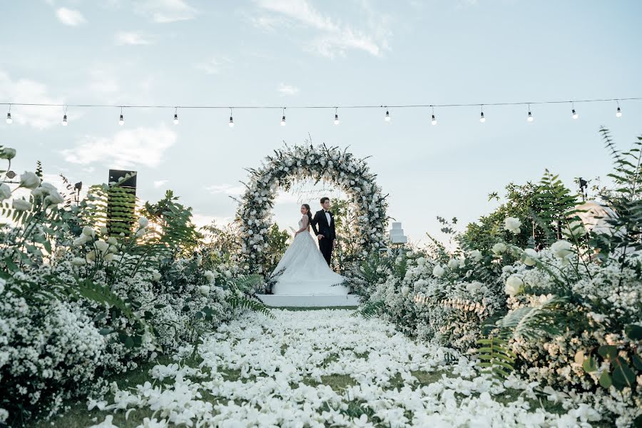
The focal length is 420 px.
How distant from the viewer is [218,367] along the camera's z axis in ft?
10.6

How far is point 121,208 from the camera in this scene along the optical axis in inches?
141

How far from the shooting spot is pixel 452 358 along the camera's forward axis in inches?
135

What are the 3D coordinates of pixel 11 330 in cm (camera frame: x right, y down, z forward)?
(-133, 50, 179)

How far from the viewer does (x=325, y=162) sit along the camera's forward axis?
36.4 ft

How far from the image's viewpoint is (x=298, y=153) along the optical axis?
11.1 metres

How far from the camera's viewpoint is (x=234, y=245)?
10812mm

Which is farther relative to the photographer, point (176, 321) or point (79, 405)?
point (176, 321)

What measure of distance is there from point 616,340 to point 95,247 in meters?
3.19

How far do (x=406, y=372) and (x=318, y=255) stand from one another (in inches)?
299

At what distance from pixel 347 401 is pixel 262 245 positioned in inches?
333

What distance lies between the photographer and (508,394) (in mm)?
2506

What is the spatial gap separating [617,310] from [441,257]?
91.7 inches

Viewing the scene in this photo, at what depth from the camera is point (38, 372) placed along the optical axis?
1.88 metres

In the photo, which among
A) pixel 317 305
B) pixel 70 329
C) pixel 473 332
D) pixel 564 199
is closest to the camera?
pixel 70 329

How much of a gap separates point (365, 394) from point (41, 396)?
168 cm

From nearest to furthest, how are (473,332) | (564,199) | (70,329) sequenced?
(70,329)
(564,199)
(473,332)

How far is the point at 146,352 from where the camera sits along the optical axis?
9.86ft

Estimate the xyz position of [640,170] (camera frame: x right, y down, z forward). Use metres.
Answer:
(1.89, -0.26, 2.48)

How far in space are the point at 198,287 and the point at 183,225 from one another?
116 cm

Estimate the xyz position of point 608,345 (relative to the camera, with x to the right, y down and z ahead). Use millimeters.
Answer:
(1203, 550, 1748)

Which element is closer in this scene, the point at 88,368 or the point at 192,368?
the point at 88,368

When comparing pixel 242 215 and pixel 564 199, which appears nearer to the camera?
pixel 564 199
